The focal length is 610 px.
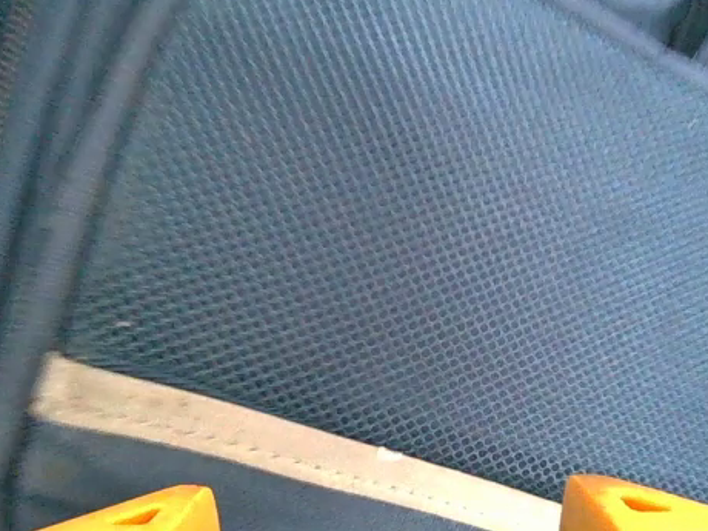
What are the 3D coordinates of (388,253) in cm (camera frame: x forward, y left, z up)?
(11.0, -0.6, 0.2)

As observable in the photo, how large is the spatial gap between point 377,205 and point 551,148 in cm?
3.8

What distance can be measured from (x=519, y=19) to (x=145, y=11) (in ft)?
0.228

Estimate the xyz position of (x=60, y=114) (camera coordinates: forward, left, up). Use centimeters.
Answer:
(10.5, 4.9, 2.5)

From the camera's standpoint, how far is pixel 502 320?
0.115 m

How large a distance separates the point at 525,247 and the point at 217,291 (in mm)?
59

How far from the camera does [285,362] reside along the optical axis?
10.3 cm

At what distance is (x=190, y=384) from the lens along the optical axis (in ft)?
0.326

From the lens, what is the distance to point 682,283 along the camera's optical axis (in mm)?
125

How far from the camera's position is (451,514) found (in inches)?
4.31

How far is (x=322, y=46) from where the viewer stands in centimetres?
10.8

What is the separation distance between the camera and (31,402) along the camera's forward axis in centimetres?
9.6

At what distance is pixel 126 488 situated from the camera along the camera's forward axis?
98mm

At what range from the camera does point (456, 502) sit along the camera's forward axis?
4.32 inches

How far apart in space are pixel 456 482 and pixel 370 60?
0.079 m

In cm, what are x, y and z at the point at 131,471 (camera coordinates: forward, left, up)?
(9.8, 3.6, -3.3)

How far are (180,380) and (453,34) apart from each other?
80 millimetres
